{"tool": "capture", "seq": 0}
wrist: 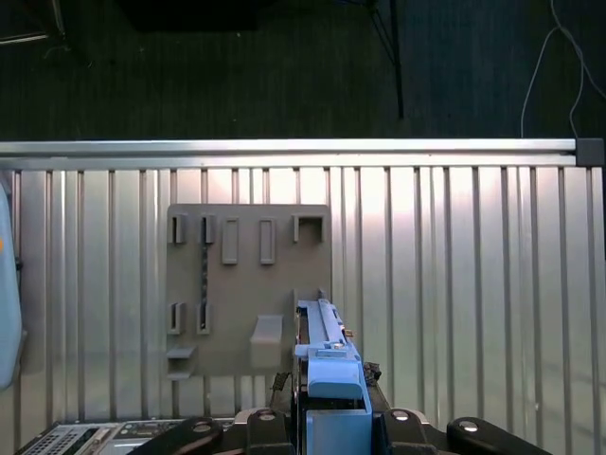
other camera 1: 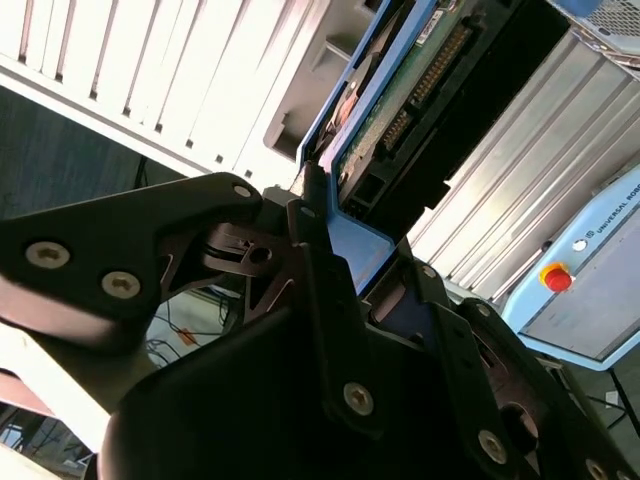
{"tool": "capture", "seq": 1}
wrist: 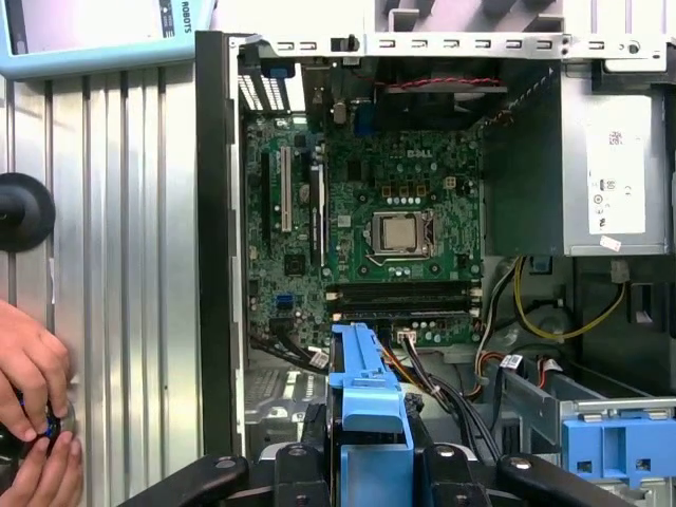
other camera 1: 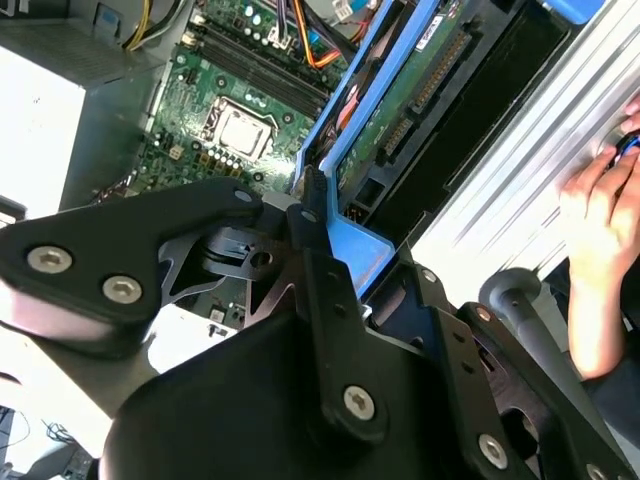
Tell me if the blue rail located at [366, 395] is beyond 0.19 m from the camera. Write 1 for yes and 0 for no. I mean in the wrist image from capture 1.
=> 0
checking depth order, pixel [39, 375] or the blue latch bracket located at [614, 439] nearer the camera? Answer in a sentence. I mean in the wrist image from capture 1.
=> The blue latch bracket located at [614, 439] is nearer the lens.
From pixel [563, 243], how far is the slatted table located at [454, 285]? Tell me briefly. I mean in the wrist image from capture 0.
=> roughly 0.161 m
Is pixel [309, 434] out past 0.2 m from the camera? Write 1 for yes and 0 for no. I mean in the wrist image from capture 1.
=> 0
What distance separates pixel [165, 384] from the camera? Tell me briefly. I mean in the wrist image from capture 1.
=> Maybe 0.448 m.
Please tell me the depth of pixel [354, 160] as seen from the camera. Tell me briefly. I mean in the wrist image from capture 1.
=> Close to 0.434 m.
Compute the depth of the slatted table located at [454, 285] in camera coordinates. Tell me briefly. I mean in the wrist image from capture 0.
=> Estimated at 0.491 m.
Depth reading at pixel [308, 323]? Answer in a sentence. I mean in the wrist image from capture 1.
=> It's 0.433 m away.
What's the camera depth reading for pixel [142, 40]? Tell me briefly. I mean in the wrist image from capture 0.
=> About 1.292 m from the camera.
